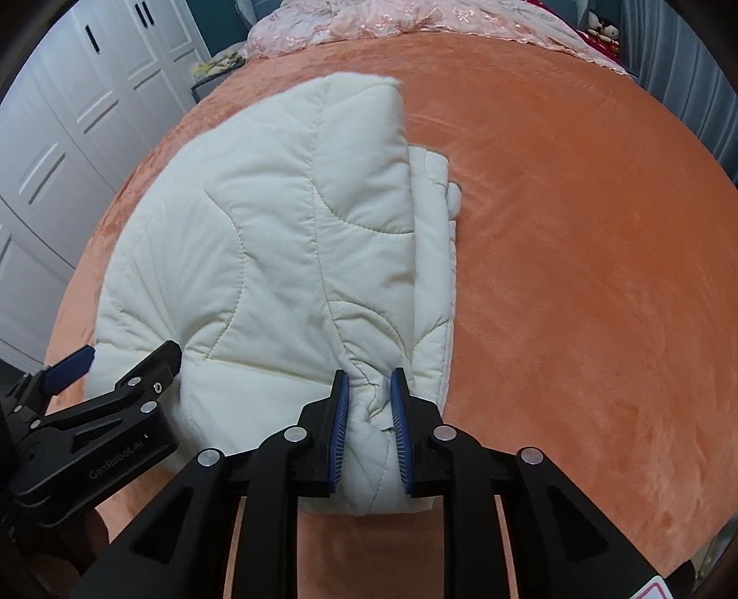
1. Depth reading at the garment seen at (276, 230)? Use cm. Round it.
13 cm
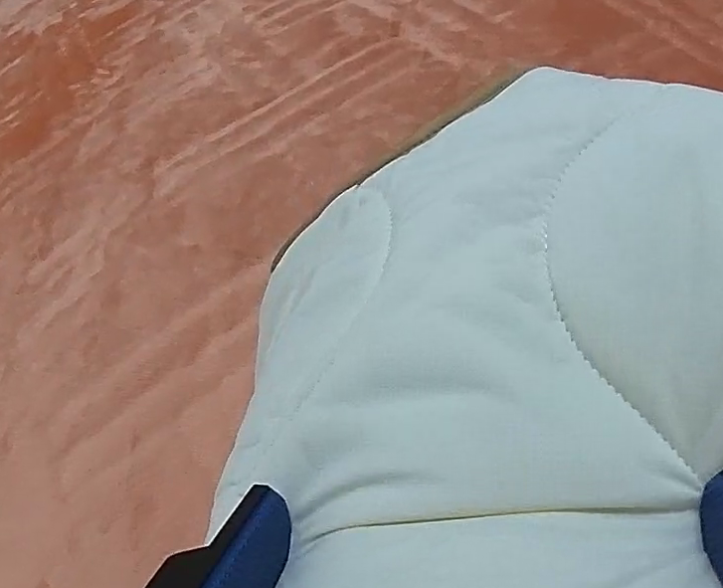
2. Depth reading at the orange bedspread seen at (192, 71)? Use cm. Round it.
32 cm
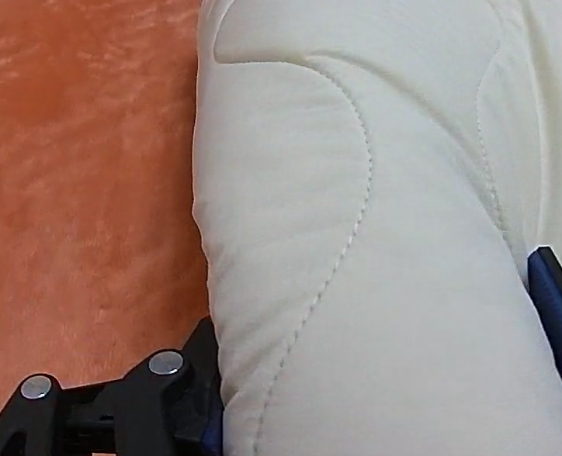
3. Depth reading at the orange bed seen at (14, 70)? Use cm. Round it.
24 cm
